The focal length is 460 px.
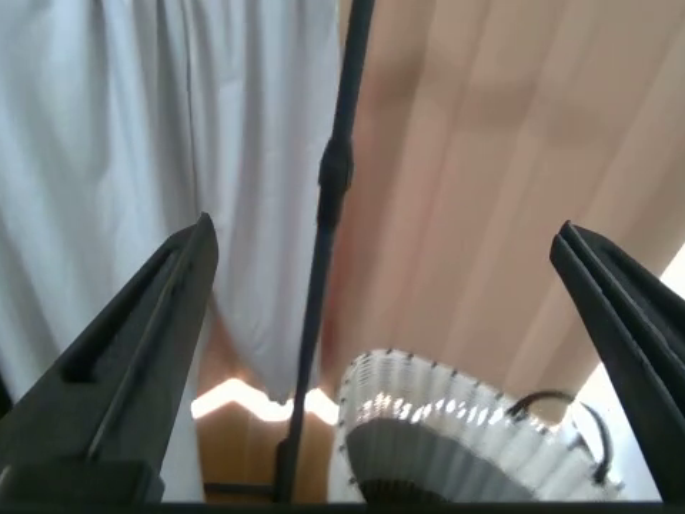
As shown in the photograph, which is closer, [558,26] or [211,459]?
[558,26]

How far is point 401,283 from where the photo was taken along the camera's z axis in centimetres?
99.8

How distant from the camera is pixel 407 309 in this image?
1.05 metres

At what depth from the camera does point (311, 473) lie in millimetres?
988

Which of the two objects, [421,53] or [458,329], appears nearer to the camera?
[421,53]

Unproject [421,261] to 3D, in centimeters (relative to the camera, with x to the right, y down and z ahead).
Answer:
(16.4, 1.1, 96.4)

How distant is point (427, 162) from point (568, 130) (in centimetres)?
25.6

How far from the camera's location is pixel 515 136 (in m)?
0.80

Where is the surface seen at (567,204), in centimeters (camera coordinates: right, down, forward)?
(44.7, -10.4, 90.8)

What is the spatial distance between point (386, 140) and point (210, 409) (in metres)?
0.72

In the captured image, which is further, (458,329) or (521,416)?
(458,329)

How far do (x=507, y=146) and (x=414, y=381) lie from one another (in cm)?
44.1

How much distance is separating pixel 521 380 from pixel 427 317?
38.5 centimetres

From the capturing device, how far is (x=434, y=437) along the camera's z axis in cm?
80.1

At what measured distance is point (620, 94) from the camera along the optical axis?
0.77 metres

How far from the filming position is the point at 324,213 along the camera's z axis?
1.878 ft

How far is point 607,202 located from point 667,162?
0.406 feet

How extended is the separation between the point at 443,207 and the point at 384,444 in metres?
0.45

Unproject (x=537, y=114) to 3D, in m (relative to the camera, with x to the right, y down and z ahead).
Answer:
(0.331, -0.242, 0.778)

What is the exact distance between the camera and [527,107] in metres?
0.77

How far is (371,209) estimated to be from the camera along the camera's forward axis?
34.27 inches
